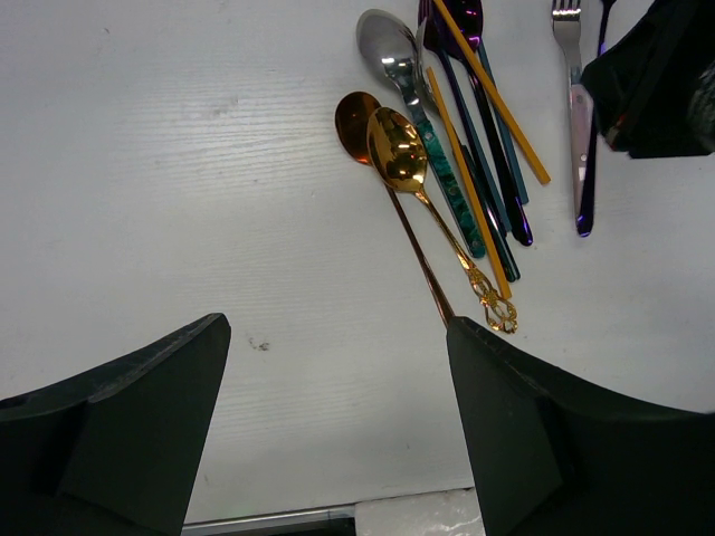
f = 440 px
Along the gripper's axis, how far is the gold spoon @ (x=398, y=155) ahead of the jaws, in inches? 7.4 in
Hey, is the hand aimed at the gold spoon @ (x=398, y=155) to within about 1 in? No
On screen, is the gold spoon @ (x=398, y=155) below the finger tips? No
